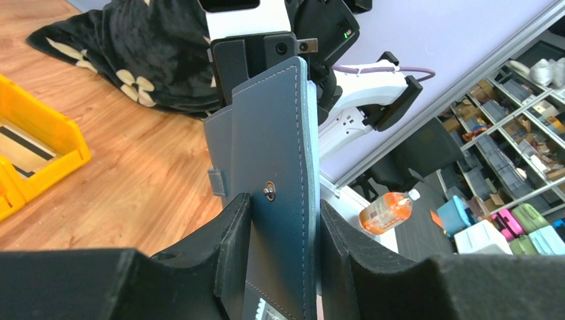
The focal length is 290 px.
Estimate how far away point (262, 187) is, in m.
0.138
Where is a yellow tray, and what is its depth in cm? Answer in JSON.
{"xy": [44, 149], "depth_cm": 47.4}
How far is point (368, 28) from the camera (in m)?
0.709
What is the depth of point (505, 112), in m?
4.706
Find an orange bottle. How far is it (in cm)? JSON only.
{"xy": [387, 213], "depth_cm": 89.3}
